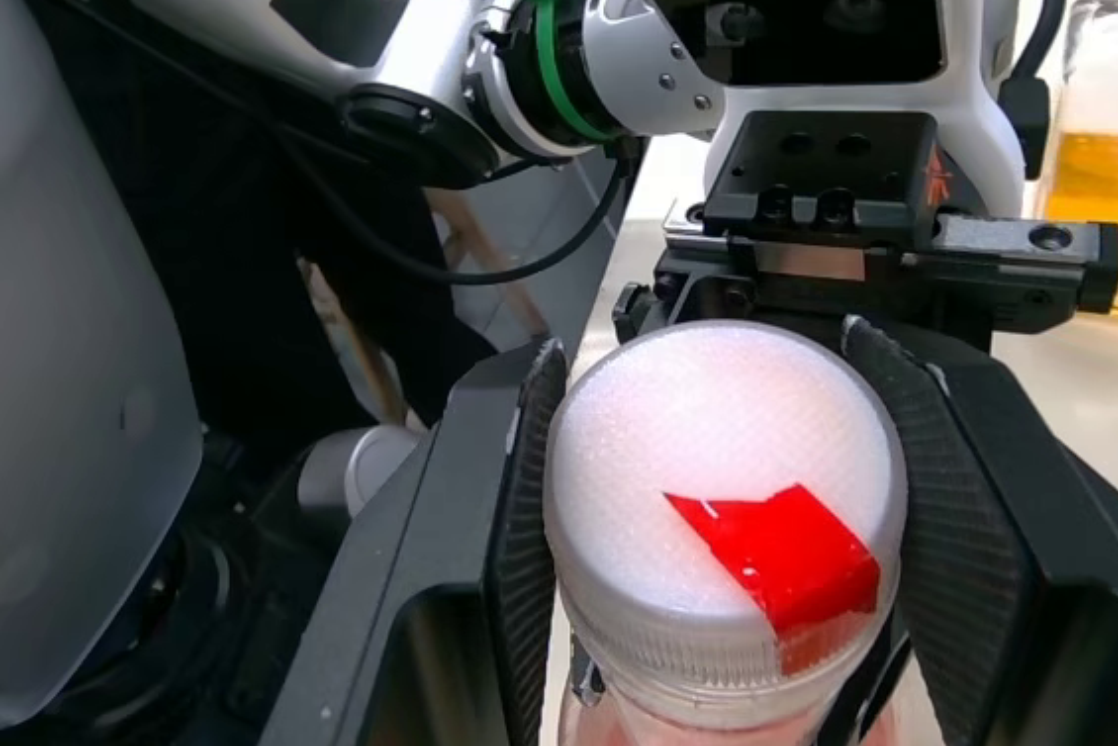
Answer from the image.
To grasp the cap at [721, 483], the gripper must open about 3.4 cm.
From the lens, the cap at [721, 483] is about 7.6 cm away.
